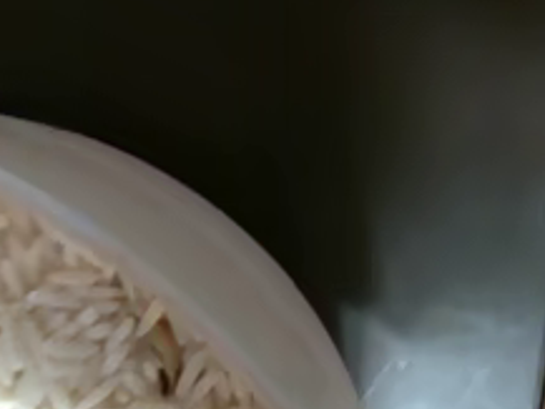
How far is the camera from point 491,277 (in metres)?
0.114

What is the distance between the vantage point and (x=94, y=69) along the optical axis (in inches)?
4.31

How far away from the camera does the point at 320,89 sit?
10.8 centimetres

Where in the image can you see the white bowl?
(229, 287)

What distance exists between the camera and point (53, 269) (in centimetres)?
11.1

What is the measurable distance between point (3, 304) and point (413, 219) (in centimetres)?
5.6

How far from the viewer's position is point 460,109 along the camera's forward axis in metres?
0.107

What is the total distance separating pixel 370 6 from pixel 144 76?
3.0 cm

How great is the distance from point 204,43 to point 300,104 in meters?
0.014

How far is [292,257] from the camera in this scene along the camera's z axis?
11.5 centimetres

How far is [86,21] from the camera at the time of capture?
0.108 m

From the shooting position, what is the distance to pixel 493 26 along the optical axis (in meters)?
0.104

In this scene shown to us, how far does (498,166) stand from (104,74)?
53 mm

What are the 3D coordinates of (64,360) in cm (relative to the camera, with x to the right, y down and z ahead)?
(-2.8, 2.1, 11.3)

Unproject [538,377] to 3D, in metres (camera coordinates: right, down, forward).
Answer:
(0.040, 0.026, 0.118)
